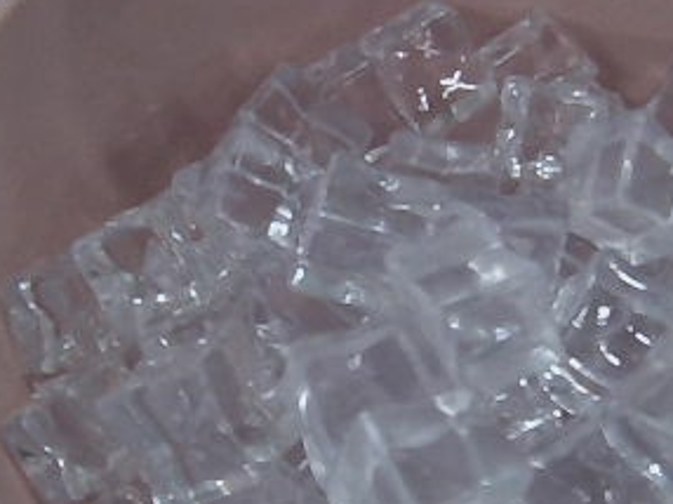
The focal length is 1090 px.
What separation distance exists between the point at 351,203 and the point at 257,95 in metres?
0.034

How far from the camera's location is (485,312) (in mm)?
190

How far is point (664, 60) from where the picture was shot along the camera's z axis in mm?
244

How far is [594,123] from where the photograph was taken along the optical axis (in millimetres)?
226

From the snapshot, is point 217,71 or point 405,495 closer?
point 405,495

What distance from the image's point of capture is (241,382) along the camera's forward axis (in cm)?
18.5

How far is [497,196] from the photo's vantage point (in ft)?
0.710

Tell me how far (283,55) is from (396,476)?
0.105 m

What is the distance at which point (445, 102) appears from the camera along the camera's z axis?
0.234 metres

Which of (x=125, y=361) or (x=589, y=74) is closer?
(x=125, y=361)

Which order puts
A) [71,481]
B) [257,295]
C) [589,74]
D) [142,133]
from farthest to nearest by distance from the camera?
[589,74] → [142,133] → [257,295] → [71,481]

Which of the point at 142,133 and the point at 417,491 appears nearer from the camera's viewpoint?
the point at 417,491

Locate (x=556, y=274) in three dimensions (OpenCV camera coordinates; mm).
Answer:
(40, 4, 199)

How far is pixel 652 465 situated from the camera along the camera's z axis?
6.97 inches

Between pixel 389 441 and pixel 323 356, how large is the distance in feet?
0.064

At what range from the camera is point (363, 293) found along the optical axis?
0.194 m

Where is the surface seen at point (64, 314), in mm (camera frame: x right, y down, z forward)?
(-47, 11, 190)

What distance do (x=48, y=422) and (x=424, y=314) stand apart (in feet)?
0.216

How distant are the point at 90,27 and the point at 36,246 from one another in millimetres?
42

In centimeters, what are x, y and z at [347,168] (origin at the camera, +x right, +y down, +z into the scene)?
(0.2, -1.6, 21.0)

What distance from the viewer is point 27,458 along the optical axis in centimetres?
17.2

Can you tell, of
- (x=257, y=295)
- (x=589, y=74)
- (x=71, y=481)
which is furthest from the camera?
(x=589, y=74)

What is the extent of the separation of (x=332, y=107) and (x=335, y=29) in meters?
0.023
